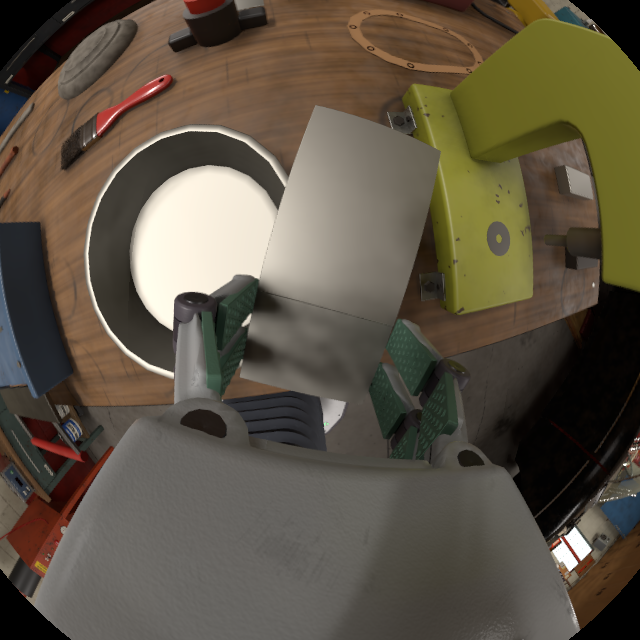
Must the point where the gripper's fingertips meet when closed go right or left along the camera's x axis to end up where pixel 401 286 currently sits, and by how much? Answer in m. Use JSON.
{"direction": "right", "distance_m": 0.047}

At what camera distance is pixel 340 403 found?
1.019 m

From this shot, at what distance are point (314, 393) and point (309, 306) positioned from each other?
0.054 m

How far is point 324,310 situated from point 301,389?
0.051 m

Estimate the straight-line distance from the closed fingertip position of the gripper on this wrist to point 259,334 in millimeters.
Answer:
35

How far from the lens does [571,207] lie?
237 millimetres

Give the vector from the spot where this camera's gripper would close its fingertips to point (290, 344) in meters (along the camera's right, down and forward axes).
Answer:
(-0.016, -0.001, 0.009)

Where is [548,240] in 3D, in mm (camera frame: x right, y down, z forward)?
(200, -70, 139)

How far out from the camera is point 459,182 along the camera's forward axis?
0.195 m

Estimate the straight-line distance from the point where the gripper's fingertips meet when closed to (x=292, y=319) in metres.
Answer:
0.022

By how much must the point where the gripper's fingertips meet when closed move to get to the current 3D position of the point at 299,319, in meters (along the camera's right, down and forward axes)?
(-0.010, -0.016, 0.006)

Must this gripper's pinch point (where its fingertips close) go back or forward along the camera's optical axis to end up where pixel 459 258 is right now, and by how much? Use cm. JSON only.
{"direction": "forward", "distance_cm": 8.8}

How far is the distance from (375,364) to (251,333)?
0.075 meters

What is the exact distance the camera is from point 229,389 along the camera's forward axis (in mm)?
285

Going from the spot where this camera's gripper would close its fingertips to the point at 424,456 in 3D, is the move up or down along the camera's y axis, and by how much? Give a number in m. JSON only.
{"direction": "down", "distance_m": 0.025}

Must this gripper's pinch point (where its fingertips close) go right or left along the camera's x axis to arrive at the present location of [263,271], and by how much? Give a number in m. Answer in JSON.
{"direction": "left", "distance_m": 0.029}

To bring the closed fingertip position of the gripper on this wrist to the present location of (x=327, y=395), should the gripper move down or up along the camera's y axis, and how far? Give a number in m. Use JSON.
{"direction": "down", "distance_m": 0.032}

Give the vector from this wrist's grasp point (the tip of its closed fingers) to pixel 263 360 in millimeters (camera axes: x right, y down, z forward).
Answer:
(-32, 8, 10)

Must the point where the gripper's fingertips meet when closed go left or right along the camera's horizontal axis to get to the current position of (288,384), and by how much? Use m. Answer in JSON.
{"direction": "left", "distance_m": 0.018}

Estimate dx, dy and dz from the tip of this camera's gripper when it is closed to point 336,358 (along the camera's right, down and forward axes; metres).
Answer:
(0.010, 0.007, 0.013)
